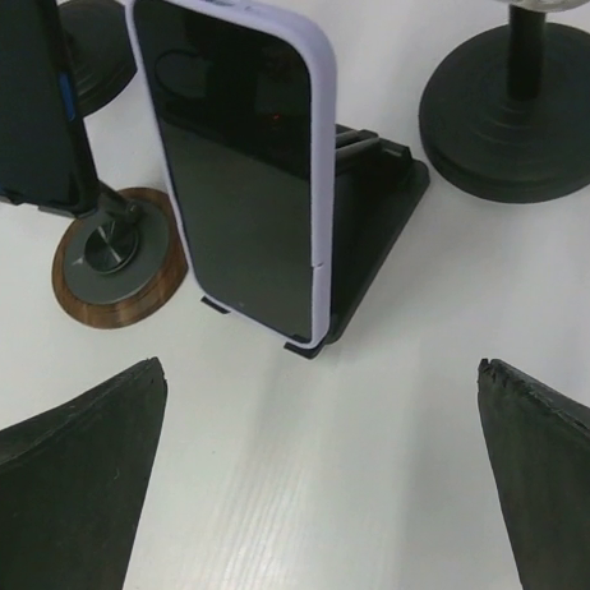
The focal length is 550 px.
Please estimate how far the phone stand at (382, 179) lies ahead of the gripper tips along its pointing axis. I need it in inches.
around 6.6in
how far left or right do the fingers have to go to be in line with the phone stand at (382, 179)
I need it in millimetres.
right 33mm
